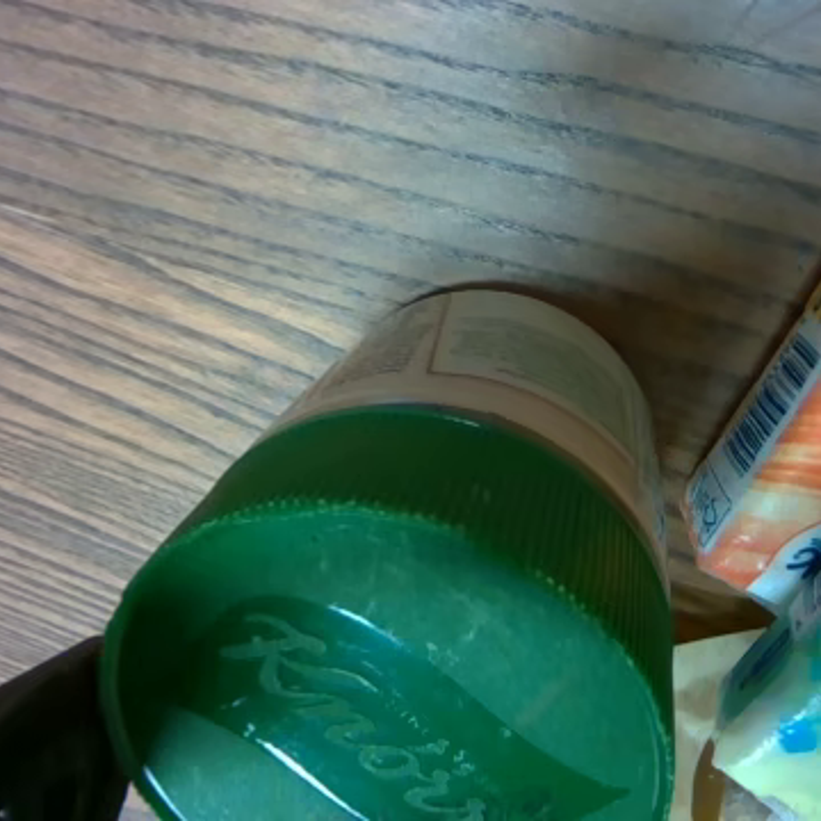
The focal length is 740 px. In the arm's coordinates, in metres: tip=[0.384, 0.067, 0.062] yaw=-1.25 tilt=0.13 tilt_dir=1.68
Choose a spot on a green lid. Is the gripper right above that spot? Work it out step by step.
Green lid: at (386, 651)
Spot straight below the gripper: (498, 678)
Offset right in the image ~ -0.009 m
Offset up in the image ~ 0.017 m
Image right, in the arm's axes = (cos(yaw), sin(yaw)) = (cos(-1.25), sin(-1.25)) = (0.315, -0.949)
Image up, in the arm's axes = (-sin(yaw), cos(yaw)) = (0.949, 0.315)
Move = offset right * image right + offset up * image up = -0.009 * (0.315, -0.949) + 0.017 * (0.949, 0.315) = (0.013, 0.014) m
New position = tip + move = (0.384, 0.067) + (0.013, 0.014) = (0.397, 0.081) m
Length of the move = sqrt(0.013**2 + 0.014**2) = 0.019 m
Lined up (within 0.02 m)? 0.019 < 0.02, so yes
